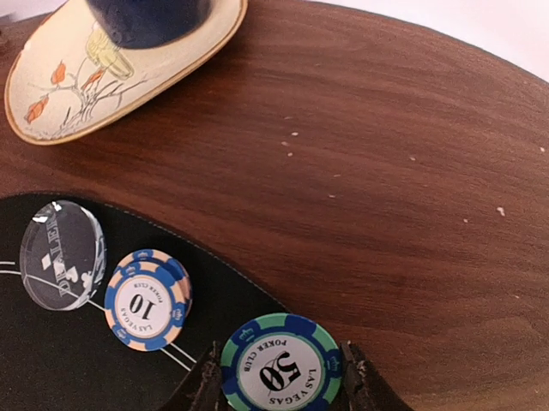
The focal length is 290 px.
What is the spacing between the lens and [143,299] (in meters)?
0.11

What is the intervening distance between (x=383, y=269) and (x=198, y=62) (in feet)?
0.47

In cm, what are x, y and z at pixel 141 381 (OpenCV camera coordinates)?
(-6.6, 8.6, 11.1)

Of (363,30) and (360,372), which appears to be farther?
(363,30)

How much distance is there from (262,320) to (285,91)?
0.13m

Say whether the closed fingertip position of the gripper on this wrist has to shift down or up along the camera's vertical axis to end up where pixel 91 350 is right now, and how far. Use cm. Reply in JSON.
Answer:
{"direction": "down", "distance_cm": 2.1}

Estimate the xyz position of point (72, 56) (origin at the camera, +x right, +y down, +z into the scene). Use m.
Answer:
(-0.165, -0.118, 0.171)

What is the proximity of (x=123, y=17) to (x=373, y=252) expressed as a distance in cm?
20.0

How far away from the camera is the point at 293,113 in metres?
0.16

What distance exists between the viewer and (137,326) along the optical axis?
10.8cm

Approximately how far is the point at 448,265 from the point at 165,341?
143mm

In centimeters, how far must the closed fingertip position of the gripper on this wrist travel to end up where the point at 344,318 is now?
4.5

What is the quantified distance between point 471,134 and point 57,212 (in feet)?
0.85

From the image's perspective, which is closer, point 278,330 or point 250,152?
point 278,330

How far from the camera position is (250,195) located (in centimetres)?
14.6

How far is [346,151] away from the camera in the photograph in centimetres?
15.5

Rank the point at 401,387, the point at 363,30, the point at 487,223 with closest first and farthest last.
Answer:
1. the point at 401,387
2. the point at 487,223
3. the point at 363,30

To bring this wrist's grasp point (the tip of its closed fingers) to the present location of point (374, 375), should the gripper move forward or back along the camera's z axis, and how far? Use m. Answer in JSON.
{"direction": "back", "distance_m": 0.025}

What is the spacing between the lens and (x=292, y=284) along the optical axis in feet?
0.43

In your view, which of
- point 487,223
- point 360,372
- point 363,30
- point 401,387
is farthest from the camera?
point 363,30

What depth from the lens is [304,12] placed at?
0.20 meters

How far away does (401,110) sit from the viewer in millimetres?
167

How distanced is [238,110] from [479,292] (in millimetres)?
173

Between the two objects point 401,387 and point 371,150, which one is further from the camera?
point 371,150

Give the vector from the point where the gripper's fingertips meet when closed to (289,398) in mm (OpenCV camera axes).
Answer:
(2, 9, -12)

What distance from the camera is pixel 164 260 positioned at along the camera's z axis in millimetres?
121

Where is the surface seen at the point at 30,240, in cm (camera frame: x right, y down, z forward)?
(-14.3, 2.1, 12.4)
